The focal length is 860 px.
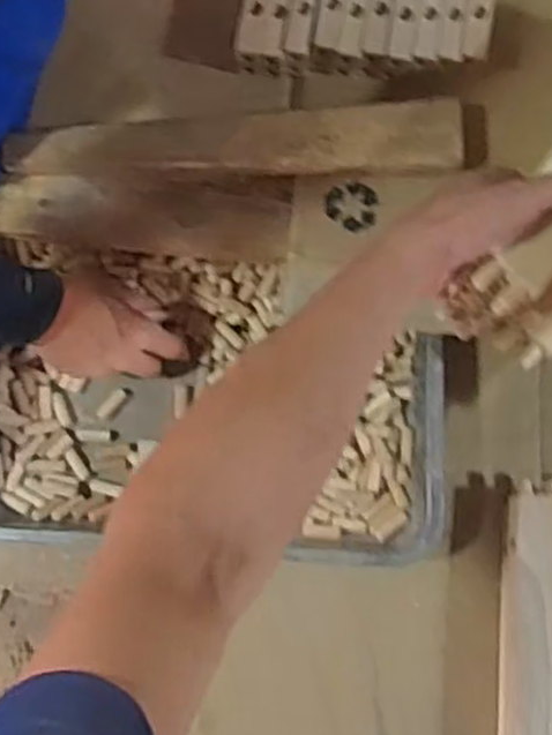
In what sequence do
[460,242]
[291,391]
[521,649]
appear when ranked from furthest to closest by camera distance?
[521,649], [460,242], [291,391]

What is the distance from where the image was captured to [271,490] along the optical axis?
0.434m

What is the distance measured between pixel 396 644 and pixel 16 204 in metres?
0.476

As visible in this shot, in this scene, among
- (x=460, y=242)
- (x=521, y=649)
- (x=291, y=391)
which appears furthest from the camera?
(x=521, y=649)

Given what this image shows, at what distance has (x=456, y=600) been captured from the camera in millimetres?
713

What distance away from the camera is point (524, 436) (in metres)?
0.754

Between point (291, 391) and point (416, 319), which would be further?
point (416, 319)

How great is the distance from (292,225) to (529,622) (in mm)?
362

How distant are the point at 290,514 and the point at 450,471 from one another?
0.326 metres

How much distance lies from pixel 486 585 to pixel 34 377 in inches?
16.42

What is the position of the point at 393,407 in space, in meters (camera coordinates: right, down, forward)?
(0.099, 0.033, 0.733)

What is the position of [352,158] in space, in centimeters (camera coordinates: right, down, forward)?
(6.1, -16.8, 67.8)

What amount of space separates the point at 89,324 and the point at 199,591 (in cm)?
30.4

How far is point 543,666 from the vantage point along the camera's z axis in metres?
0.669

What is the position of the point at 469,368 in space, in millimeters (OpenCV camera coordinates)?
(167, 0, 748)

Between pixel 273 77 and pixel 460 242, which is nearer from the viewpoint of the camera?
pixel 460 242

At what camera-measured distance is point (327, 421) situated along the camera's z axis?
0.471m

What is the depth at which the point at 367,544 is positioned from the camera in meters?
0.707

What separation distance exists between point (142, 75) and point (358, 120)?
19.5 centimetres

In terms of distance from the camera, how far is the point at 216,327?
0.749m

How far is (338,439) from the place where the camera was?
1.584 feet

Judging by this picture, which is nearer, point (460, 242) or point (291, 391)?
point (291, 391)

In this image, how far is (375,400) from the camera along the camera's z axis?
0.733m
